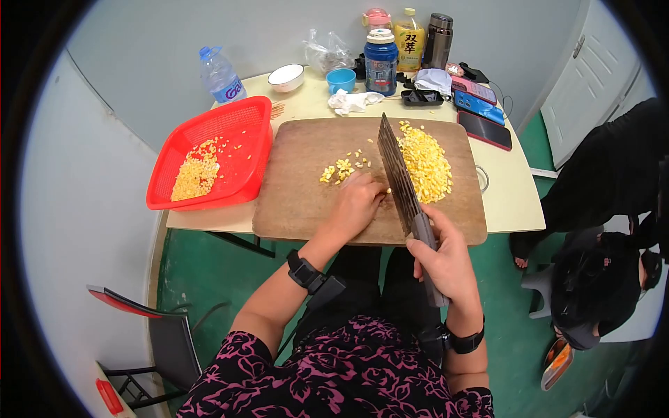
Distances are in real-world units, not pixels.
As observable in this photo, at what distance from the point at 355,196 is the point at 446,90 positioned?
45.7 centimetres

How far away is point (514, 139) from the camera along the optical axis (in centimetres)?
43.4

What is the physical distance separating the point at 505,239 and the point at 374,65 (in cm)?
120.8

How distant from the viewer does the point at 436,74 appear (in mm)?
500

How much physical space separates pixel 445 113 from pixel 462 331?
0.505 metres

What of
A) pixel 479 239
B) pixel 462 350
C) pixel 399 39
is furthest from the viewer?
pixel 399 39

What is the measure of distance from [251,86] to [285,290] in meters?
0.721

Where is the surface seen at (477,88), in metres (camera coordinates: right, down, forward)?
(0.410, -0.388, 0.507)

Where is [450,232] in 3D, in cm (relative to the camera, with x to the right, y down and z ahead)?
(11.8, 2.5, 22.8)

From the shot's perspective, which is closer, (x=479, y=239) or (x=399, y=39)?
(x=479, y=239)

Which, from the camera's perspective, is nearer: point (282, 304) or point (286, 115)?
point (282, 304)

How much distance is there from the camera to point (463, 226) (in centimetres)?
34.9

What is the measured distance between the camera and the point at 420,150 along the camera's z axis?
393 mm

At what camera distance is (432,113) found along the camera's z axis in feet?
1.598

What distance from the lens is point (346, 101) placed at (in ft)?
1.612

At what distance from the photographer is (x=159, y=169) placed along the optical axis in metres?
0.416

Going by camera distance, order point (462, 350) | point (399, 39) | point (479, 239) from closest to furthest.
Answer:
point (462, 350) < point (479, 239) < point (399, 39)

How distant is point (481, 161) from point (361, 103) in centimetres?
32.5

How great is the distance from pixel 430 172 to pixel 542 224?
1.089ft

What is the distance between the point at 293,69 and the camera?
51.9cm

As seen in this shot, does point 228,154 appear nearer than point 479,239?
No

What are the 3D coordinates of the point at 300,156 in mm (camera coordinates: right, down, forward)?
(-100, -113, 432)

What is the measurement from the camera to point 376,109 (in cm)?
50.8
